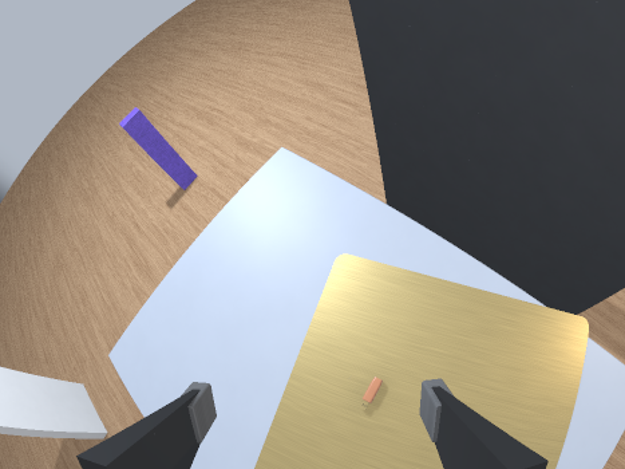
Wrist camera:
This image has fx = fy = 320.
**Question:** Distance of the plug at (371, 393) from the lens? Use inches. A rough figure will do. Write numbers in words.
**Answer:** Fourteen inches.

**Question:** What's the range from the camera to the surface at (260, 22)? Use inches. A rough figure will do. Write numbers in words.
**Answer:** Ninety-two inches.

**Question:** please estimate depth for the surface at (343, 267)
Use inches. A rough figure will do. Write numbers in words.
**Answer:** Eighteen inches.

